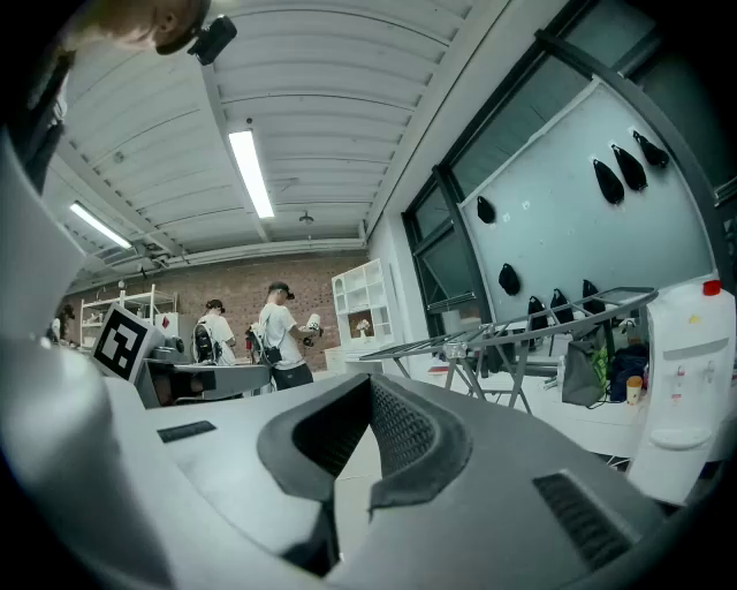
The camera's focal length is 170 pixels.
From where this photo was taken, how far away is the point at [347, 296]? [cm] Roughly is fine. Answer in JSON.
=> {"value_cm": 266}
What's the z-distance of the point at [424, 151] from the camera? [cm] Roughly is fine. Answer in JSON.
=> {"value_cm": 149}
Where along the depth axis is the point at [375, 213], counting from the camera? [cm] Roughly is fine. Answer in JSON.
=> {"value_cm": 267}
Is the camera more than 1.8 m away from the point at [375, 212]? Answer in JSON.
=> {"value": true}
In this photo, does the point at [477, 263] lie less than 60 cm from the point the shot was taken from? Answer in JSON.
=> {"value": false}
